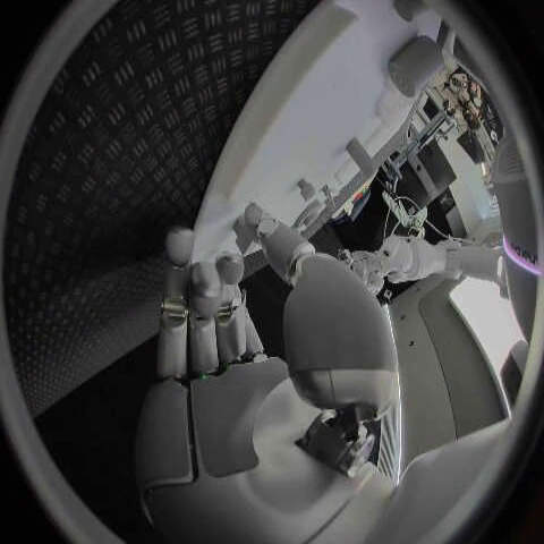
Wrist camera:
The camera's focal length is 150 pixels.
Input: Distance of the spot at pixel <332, 130> from the lens?
Output: 9.0 cm
Input: Distance of the spot at pixel <204, 215> from the lens?
Output: 10.1 cm
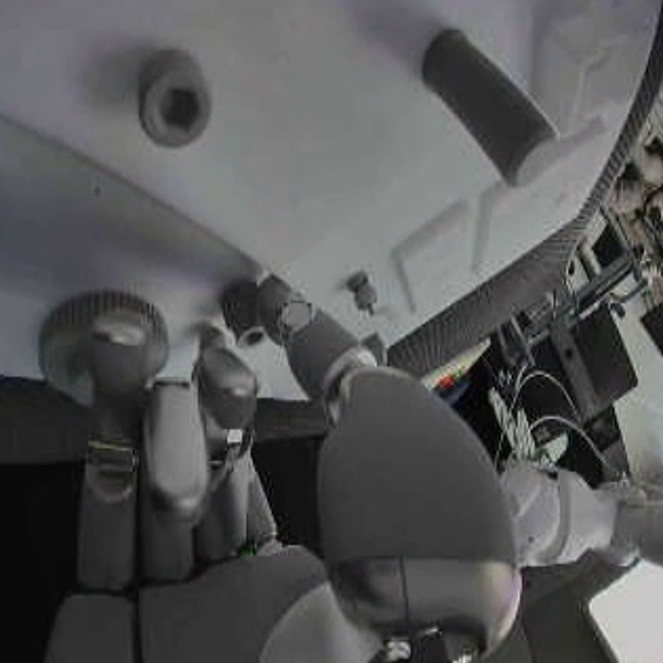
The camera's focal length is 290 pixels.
Input: Distance of the spot at pixel <198, 209> from the lens?
Output: 7.4 cm
Input: Distance of the spot at pixel <270, 129> from the lens?
Output: 6.8 cm
